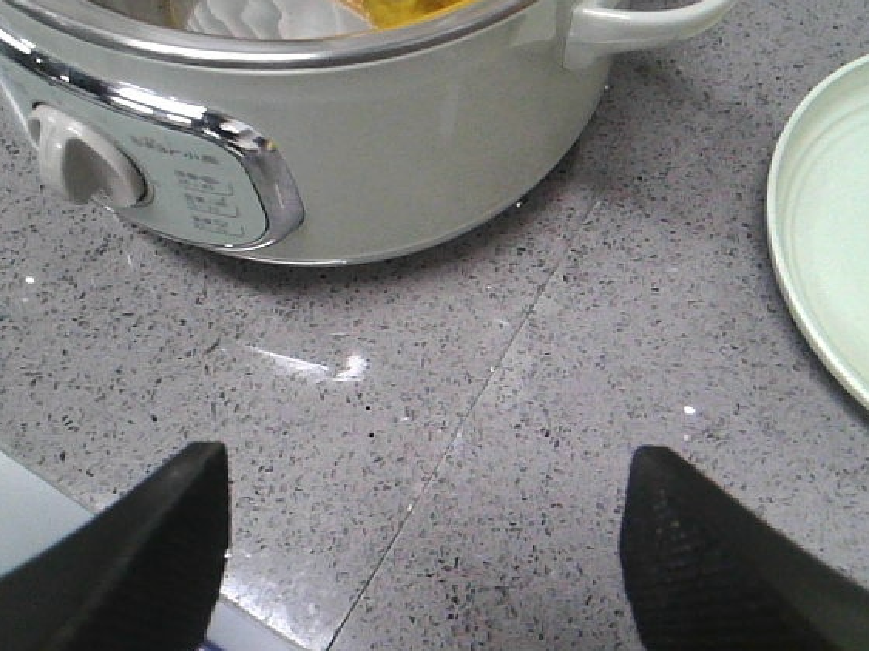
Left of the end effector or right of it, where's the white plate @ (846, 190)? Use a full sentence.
The white plate @ (846, 190) lies to the gripper's right.
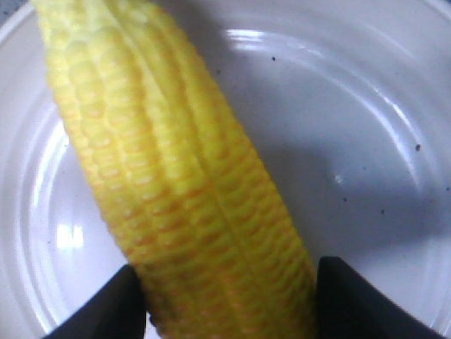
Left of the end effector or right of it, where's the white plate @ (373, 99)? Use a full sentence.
The white plate @ (373, 99) lies to the gripper's right.
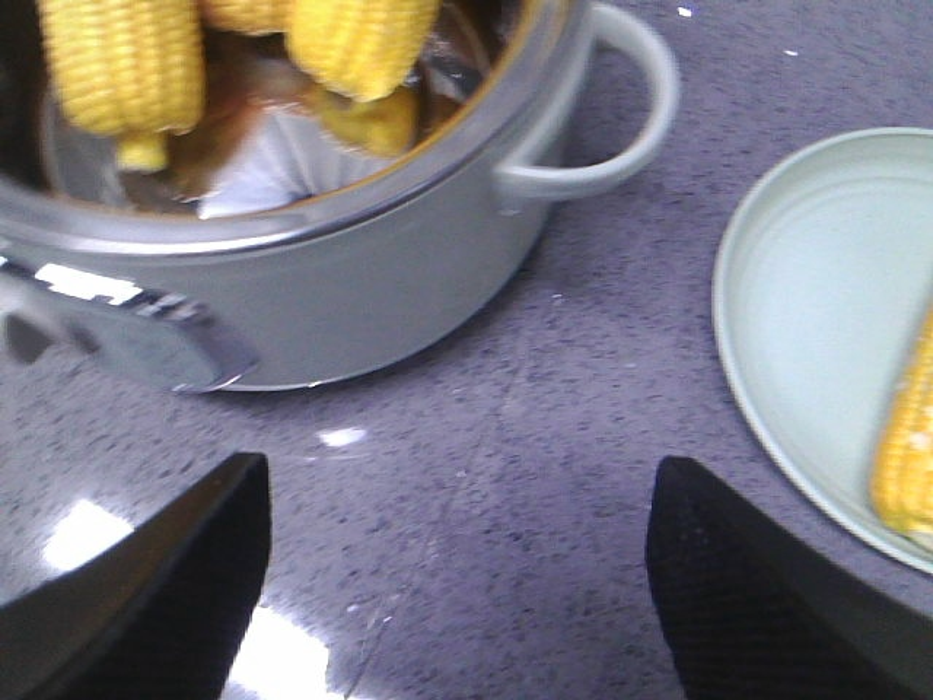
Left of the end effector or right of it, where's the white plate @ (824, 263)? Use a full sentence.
The white plate @ (824, 263) lies to the gripper's right.
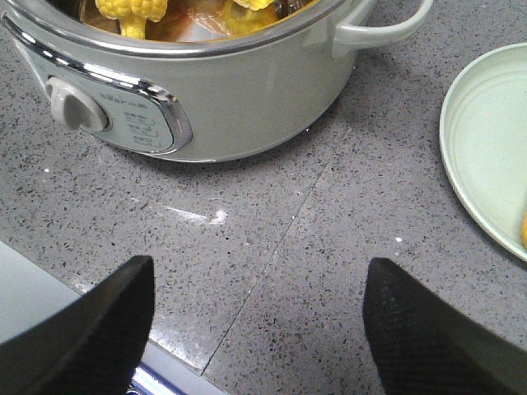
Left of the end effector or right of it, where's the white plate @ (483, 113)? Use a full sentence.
The white plate @ (483, 113) lies to the gripper's right.
